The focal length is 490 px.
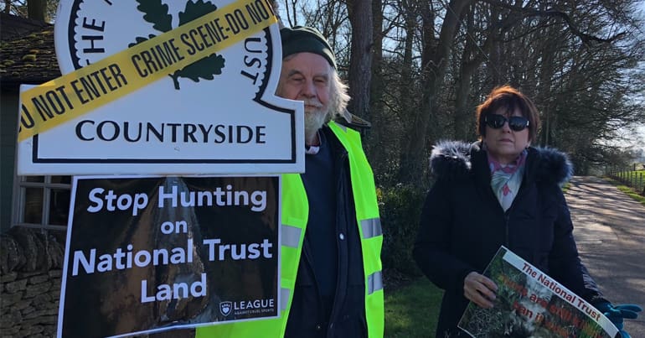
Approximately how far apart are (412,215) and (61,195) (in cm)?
527

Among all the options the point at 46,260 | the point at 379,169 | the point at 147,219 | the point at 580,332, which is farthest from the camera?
the point at 379,169

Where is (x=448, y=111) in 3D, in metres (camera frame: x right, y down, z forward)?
(3.46, -1.58, 13.45)

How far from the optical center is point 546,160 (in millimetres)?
2311

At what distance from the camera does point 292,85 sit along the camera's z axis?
1957mm

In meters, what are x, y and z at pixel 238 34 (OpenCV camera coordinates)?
(-0.27, -0.42, 1.55)

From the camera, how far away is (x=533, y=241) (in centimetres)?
223

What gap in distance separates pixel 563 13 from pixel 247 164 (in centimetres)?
1236

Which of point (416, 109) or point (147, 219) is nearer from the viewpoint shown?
point (147, 219)

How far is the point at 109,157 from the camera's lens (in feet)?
4.41

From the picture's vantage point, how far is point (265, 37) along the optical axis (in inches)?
62.9

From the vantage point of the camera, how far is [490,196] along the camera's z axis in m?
2.28

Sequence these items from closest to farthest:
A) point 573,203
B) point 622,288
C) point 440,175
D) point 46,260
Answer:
point 440,175 → point 46,260 → point 622,288 → point 573,203

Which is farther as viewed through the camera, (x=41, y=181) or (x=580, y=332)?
(x=41, y=181)

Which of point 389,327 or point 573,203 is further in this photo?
point 573,203

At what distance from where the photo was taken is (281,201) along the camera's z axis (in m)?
1.61

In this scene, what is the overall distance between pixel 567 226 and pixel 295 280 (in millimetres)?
1389

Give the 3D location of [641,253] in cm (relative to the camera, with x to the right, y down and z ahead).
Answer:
(630, 167, 970)

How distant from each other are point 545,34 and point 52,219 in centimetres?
1584

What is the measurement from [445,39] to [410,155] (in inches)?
145

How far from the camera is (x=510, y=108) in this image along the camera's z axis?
2.34m

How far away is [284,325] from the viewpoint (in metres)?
1.70

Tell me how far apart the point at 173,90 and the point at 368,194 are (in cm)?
96
